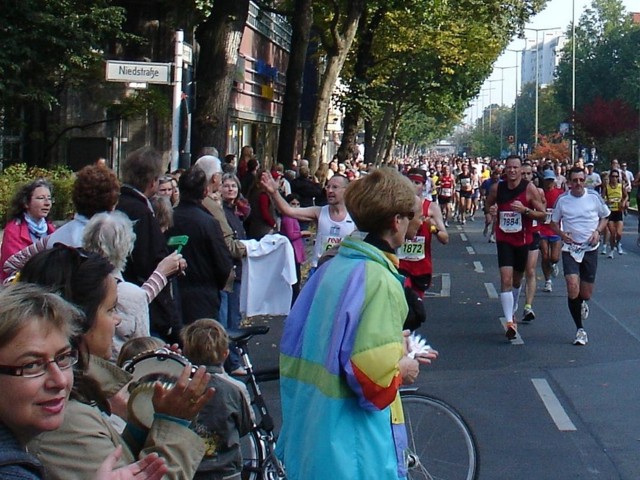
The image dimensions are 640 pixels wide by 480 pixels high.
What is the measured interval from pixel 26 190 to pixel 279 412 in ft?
8.53

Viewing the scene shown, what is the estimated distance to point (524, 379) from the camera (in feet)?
34.0

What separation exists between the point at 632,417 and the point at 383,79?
4222 centimetres

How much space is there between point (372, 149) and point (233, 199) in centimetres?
4751

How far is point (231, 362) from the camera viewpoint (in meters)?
9.20

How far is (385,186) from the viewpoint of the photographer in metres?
4.33

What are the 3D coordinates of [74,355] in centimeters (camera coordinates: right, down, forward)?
(-52, 24, 258)

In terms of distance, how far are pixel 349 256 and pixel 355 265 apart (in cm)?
9

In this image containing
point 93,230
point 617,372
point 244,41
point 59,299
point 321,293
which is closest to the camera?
point 59,299

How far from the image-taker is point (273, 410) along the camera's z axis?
904 centimetres

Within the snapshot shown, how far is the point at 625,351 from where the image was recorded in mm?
11750

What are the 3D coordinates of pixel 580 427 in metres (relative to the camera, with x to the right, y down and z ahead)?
(1.81, 1.30, 8.52)

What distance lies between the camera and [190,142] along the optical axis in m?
19.1

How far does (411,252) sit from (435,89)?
45.2 metres

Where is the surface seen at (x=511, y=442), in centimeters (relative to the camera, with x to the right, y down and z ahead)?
(126, 134, 809)

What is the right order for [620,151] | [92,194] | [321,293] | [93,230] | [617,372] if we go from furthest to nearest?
[620,151] → [617,372] → [92,194] → [93,230] → [321,293]

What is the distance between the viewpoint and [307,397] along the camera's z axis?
4.22 meters

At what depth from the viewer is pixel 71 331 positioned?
2.57 m

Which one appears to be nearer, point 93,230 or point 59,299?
point 59,299

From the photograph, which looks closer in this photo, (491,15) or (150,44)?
(150,44)

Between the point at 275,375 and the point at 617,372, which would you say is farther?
the point at 617,372

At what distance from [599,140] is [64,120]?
4314 centimetres

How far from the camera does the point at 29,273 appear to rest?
346 centimetres
